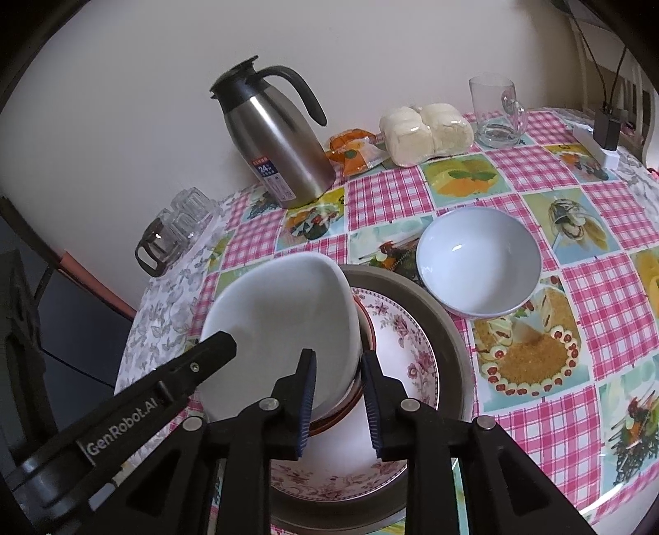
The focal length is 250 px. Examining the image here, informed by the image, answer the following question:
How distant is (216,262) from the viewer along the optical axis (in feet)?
1.487

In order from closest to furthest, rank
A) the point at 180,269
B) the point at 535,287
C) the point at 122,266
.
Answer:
the point at 535,287
the point at 180,269
the point at 122,266

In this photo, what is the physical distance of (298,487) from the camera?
0.146 metres

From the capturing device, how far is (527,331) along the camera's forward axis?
0.181 metres

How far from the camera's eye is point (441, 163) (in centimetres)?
34.0

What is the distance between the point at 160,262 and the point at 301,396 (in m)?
0.655

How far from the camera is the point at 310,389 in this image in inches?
3.92

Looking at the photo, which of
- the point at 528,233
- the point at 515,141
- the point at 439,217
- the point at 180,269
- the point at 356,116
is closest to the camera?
the point at 528,233

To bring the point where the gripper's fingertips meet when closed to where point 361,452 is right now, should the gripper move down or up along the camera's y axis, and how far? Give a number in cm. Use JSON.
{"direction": "down", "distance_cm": 8.6}

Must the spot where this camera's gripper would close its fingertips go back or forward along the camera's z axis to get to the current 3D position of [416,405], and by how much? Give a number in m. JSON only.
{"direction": "back", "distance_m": 0.055}

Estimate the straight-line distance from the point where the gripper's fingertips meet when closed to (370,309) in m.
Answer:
0.095

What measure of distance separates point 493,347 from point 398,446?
0.582 feet

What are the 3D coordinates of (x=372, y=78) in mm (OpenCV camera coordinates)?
(81, -440, 387)

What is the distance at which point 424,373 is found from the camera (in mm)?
170

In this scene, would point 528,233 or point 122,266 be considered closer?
point 528,233

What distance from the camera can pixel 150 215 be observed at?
2.244ft

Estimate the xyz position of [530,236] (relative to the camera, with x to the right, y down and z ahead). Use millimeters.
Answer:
(173, -48, 170)

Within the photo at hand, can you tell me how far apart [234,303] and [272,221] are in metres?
0.309

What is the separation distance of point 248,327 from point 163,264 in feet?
1.821

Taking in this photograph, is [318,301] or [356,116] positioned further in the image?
[356,116]

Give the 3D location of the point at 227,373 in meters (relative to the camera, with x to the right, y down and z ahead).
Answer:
(-0.070, 0.055, 0.152)

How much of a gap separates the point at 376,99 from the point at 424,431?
583 mm

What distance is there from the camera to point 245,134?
1.064 feet

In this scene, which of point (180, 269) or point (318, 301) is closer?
point (318, 301)

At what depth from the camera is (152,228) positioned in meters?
0.517

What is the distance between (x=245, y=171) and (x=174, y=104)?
0.283 metres

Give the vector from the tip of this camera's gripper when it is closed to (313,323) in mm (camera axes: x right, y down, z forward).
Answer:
(-15, -15, 35)
